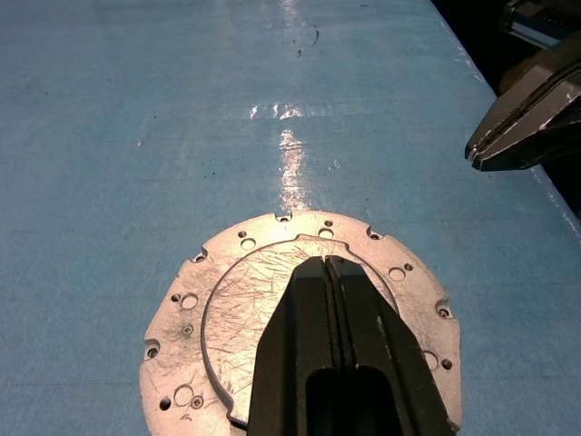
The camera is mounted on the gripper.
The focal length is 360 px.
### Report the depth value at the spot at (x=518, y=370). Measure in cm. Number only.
14.3

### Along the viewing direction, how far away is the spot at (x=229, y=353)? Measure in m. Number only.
0.096

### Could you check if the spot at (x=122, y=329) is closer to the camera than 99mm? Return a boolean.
false

